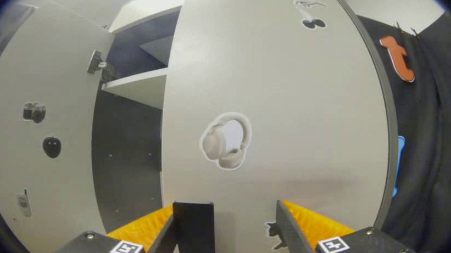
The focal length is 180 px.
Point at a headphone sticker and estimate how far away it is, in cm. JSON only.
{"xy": [228, 158], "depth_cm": 15.6}
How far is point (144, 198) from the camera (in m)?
0.456
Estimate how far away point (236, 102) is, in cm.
16.3
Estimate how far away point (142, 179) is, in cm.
46.2
